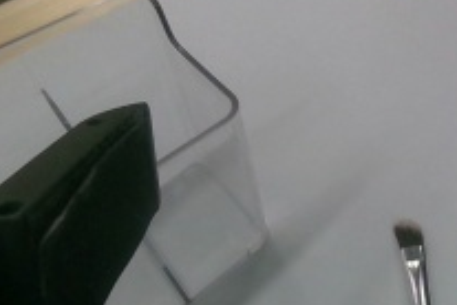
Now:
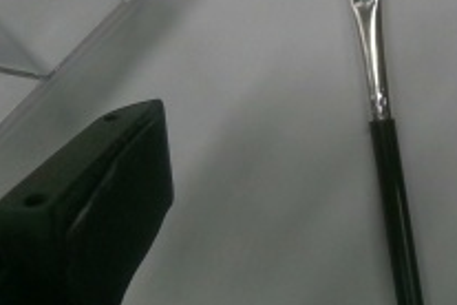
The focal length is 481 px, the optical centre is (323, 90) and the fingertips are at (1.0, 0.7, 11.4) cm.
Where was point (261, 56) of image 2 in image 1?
[338, 297]
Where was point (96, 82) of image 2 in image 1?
out of view
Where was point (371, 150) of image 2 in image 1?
out of view
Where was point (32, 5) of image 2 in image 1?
[189, 252]
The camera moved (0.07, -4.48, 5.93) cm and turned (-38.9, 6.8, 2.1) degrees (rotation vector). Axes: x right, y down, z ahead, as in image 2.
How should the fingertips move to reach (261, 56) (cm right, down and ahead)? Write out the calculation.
Same point in image 1: (338, 297)
Lens distortion: small
With the camera's turn undone = (338, 297) rotated by (38.9, -6.8, -2.1) degrees = (280, -44)
Shift in y = -44 - 56 = -100 px
Pixels from centre = -44 - 90 = -134 px
Depth = (focal length × move down - pixels from centre × move ahead) / shift = (481 × (-4.48) - (-134) × 5.93) / (-100) = (-2154.88 - (-794.62)) / (-100) = -1360.26 / (-100) = 13.6 cm
Right of the camera = (x - centre x) × depth / focal length = (261 - 323) × 13.6 / 481 = -1.8 cm
Down from the camera = (y - centre y) × depth / focal length = (56 - 90) × 13.6 / 481 = -1.0 cm
From the fingertips = (right, down, depth) - fingertips = (-1.8, -1.0, 13.6) - (1.0, 0.7, 11.4) = (-2.8, -1.7, 2.2) cm
Is that point where the fingertips would close? no
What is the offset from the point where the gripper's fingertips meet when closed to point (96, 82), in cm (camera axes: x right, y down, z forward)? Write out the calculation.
Same point in image 1: out of view, so can't triangulate
Estimated depth ≈ 13.4 cm
Right of the camera = (x - centre x) × depth / focal length = (96 - 323) × 13.4 / 481 = -6.3 cm
Down from the camera = (y - centre y) × depth / focal length = (82 - 90) × 13.4 / 481 = -0.2 cm
From the fingertips = (right, down, depth) - fingertips = (-6.3, -0.2, 13.4) - (1.0, 0.7, 11.4) = (-7.3, -0.9, 2.0) cm
Is that point where the fingertips would close? no
